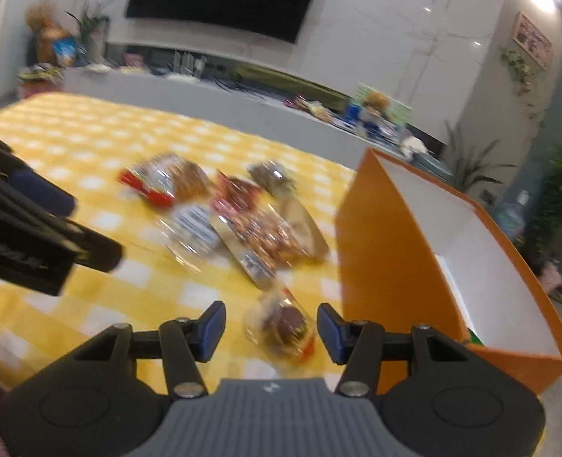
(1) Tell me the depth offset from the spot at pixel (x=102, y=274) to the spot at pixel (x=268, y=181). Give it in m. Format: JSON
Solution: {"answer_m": 0.195}
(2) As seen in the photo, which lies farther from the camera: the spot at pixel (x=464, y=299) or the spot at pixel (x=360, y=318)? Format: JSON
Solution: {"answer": "spot at pixel (x=464, y=299)"}
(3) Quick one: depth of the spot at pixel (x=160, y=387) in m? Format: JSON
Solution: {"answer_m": 0.152}
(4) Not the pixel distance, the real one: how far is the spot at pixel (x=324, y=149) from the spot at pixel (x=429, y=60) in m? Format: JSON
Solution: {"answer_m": 0.965}
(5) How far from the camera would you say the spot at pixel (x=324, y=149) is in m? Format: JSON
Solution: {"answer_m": 1.570}
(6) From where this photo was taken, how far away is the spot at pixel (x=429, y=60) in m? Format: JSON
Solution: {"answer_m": 1.389}
